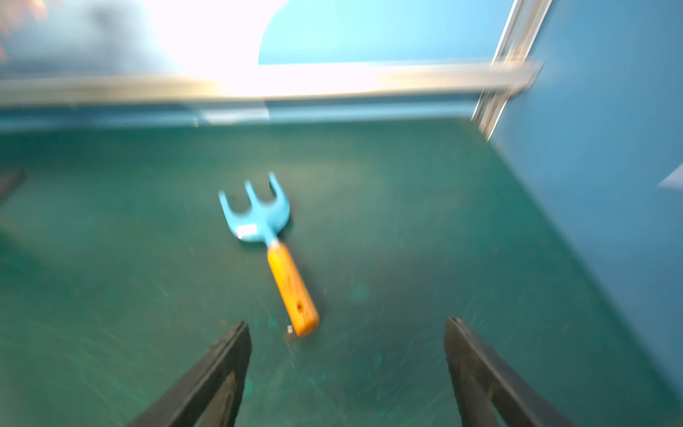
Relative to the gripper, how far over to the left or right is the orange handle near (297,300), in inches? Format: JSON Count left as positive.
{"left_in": 1.7}
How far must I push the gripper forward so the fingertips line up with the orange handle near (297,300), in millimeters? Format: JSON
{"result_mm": 96}
